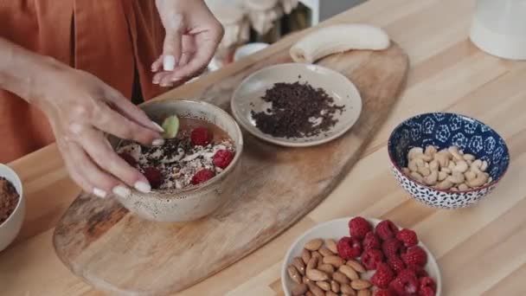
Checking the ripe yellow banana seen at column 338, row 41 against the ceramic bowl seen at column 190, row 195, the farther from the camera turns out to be the ripe yellow banana.
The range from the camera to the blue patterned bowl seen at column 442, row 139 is 1.068 metres.
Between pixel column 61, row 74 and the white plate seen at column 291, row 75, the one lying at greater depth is the white plate seen at column 291, row 75.
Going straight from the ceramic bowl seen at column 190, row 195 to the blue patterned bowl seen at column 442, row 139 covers 0.298 metres.
